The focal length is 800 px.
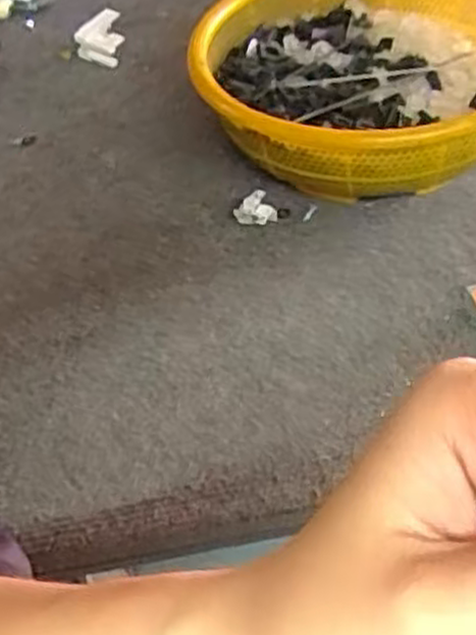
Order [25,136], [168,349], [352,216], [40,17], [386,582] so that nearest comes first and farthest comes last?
[386,582] → [168,349] → [352,216] → [25,136] → [40,17]

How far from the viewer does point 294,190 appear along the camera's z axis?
0.531 m

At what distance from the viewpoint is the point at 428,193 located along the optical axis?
51.9 cm

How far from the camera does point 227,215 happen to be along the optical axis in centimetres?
52.4

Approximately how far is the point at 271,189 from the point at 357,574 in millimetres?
413

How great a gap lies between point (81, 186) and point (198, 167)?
0.085 metres

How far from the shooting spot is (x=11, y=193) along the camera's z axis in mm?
583

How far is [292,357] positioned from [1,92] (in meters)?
0.403

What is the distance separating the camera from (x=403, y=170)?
0.470 m

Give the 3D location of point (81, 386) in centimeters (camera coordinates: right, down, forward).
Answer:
(-8.4, 3.7, 43.7)

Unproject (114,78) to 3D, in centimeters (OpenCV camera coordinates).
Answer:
(-10.4, -20.2, 68.2)

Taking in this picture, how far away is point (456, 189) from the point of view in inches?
20.48

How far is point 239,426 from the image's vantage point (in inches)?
15.97

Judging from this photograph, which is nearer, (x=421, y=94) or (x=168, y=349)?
(x=168, y=349)

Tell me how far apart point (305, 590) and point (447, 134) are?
340mm

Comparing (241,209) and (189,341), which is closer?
(189,341)

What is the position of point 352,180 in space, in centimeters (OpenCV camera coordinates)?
(7.0, -8.3, 48.1)

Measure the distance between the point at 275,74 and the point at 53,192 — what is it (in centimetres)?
17.8

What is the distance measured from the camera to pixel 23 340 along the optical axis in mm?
467

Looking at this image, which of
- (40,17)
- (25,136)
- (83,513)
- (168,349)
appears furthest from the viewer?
(40,17)

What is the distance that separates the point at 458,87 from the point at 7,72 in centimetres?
40.1

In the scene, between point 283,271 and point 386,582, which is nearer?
point 386,582

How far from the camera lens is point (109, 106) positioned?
2.134 ft
